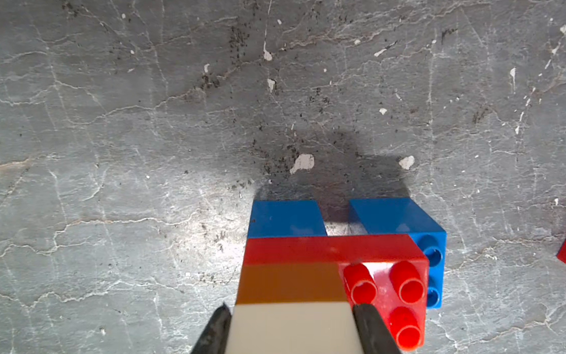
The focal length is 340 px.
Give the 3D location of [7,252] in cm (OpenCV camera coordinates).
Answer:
(-12.6, 3.1, 16.6)

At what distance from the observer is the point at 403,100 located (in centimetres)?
14.4

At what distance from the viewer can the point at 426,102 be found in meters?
0.144

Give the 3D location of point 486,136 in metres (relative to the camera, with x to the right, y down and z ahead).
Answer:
(0.092, -0.017, 0.148)

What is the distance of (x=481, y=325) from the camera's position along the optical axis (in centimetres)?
17.5

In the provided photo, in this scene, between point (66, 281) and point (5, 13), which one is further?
point (66, 281)

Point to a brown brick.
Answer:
(290, 284)

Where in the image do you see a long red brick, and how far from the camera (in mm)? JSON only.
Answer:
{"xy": [387, 297], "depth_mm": 109}

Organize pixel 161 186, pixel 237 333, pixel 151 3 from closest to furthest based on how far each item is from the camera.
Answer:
1. pixel 237 333
2. pixel 151 3
3. pixel 161 186

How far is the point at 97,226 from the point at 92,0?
3.60 inches

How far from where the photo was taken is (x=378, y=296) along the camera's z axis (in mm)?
108

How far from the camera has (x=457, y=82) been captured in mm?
142

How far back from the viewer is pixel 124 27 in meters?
0.137

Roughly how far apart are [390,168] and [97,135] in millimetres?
130

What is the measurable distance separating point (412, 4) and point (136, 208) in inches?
5.74

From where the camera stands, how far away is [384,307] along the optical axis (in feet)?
0.360

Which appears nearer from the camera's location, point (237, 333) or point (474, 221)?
point (237, 333)

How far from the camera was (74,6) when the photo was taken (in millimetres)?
135

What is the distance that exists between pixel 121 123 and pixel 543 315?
22.1cm
